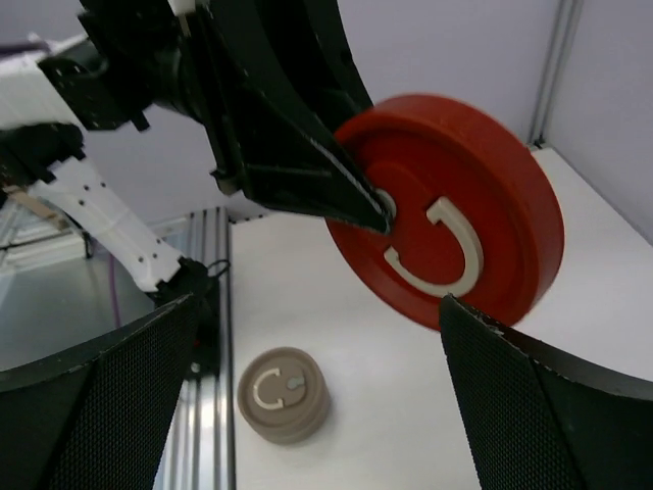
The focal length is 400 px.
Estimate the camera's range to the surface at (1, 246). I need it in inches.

36.4 inches

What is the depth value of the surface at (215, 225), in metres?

0.857 metres

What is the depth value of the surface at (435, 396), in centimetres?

54.2 centimetres

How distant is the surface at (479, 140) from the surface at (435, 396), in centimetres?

48.1 centimetres

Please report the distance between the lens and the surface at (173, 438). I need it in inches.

22.1 inches

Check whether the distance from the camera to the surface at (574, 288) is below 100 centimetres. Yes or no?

yes

